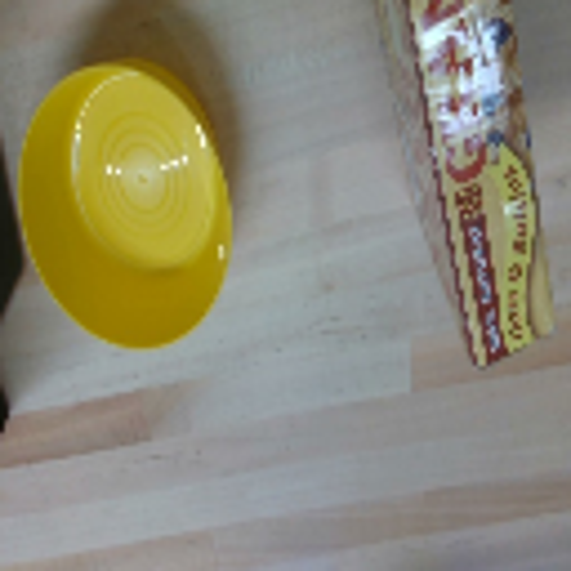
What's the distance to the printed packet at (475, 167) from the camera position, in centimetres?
Roughly 21.8 cm from the viewpoint.
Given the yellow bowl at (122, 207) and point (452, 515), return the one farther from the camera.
I'd go with point (452, 515).
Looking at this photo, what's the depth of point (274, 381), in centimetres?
Depth: 40.0 cm.
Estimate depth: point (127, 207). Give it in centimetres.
Close to 34.9 cm.
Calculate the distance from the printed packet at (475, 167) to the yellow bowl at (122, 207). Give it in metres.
I get 0.221 m.
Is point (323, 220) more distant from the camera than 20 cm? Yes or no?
yes
